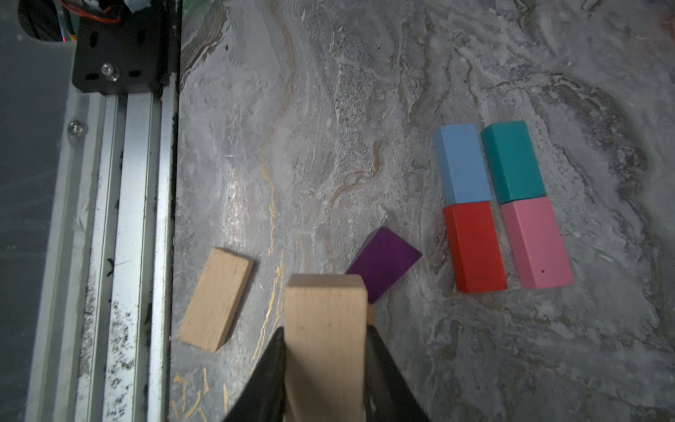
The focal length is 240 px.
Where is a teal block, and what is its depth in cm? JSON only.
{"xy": [509, 151], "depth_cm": 18.7}
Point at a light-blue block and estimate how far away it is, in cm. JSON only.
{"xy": [455, 139], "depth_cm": 18.7}
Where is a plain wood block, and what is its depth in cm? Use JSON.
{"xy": [212, 308], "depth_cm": 15.8}
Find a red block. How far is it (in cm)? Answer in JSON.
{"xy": [472, 236], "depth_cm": 17.4}
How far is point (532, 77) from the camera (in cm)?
21.7
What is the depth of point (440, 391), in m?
0.17
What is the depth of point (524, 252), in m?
0.18
